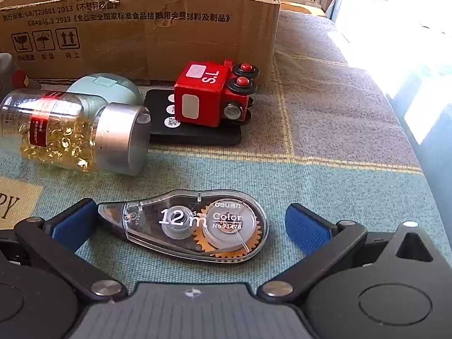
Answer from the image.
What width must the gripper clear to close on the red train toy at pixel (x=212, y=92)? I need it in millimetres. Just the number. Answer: 47
